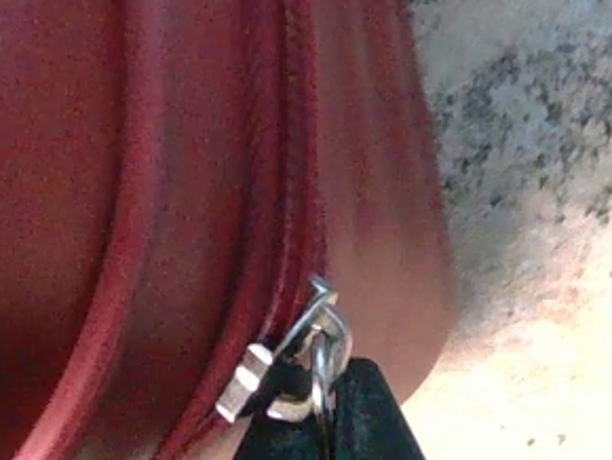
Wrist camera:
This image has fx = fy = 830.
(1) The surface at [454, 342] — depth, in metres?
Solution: 0.203 metres
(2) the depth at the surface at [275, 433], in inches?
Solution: 3.0 inches
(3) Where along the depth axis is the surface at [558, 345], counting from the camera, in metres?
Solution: 0.193 metres
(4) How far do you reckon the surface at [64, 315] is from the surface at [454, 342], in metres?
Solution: 0.124 metres
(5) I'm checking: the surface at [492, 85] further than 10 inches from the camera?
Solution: No
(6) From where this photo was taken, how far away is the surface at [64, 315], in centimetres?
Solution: 9.8 centimetres
